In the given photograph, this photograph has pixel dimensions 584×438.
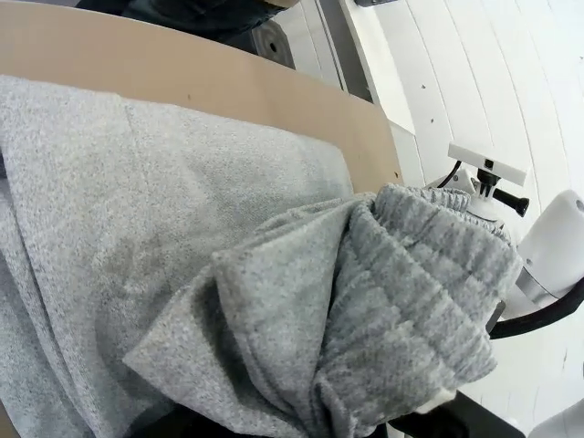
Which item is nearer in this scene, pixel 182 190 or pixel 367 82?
pixel 182 190

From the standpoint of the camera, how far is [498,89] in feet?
4.297

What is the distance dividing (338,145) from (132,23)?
0.246m

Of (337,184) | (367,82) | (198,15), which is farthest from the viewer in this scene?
(367,82)

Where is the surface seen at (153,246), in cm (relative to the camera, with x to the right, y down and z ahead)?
(-5.3, 0.9, 12.1)

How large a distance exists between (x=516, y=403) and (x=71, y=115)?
237.2cm

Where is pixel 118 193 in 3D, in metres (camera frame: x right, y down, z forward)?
(-0.063, -0.011, 0.109)

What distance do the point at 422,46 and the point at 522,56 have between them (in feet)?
1.770

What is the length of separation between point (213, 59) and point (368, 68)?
0.569 metres

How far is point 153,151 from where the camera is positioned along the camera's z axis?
0.432 ft

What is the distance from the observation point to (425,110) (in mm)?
1480

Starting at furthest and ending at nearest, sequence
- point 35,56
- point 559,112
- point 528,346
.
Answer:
point 528,346 → point 559,112 → point 35,56

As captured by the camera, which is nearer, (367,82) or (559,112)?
(367,82)

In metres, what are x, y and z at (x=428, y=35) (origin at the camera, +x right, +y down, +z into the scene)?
(0.694, -0.945, 1.371)

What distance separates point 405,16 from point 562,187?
1198 mm

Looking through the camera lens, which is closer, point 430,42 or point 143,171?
point 143,171

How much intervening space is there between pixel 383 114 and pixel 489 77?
1.169 meters

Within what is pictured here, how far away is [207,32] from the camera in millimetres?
366

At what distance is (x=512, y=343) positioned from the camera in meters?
1.460

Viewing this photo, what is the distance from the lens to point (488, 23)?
1.222 meters

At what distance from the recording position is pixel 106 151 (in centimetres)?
10.7

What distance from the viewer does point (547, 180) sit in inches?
51.68

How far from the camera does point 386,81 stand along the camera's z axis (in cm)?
81.6
